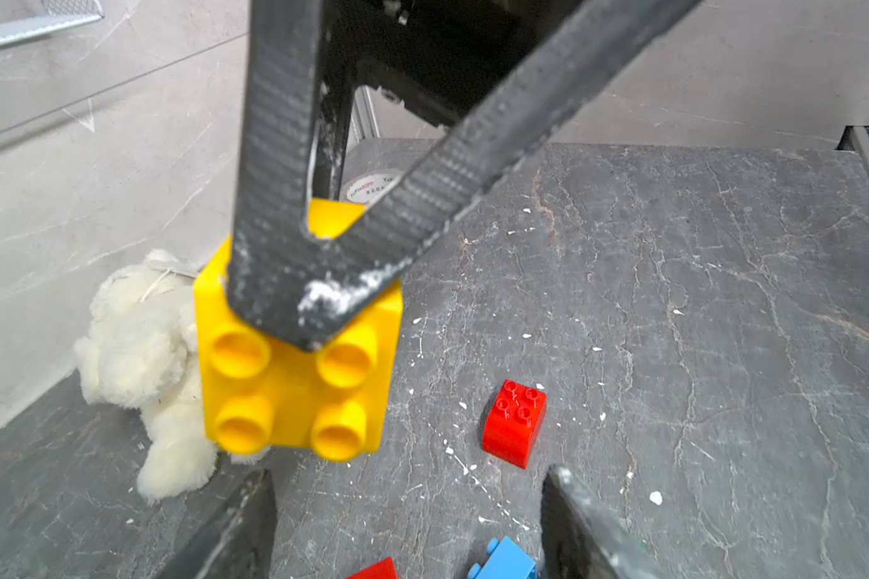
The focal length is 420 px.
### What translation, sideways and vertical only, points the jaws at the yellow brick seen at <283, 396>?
left by 0.020 m and up by 0.038 m

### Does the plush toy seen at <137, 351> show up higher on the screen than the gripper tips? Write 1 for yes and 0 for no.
1

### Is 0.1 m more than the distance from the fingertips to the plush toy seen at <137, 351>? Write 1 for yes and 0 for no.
0

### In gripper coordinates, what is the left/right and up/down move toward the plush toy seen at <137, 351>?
left by 0.176 m and down by 0.088 m

